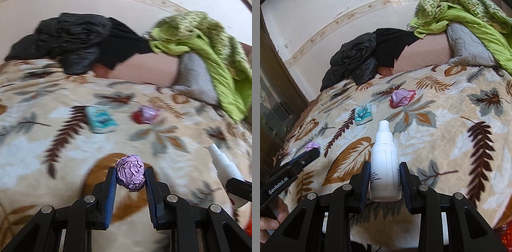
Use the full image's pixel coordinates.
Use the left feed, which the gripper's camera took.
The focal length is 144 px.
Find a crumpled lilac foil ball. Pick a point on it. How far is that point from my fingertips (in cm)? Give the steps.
Where the fingertips would meet: pixel (130, 171), depth ≈ 13.1 cm
Crumpled lilac foil ball: pixel (131, 176), depth ≈ 10.7 cm
Forward = object depth - fingertip depth = 10.7 - 13.1 = -2.4 cm
Right of the fingertips ≈ 0.0 cm
Down from the fingertips ≈ -0.3 cm
Distance = √(forward² + right² + down²) = √((-2.4)² + 0.0² + (-0.3)²) = 2.4 cm
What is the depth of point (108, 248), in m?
0.13
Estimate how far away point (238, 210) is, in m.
0.21
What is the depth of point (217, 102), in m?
0.68
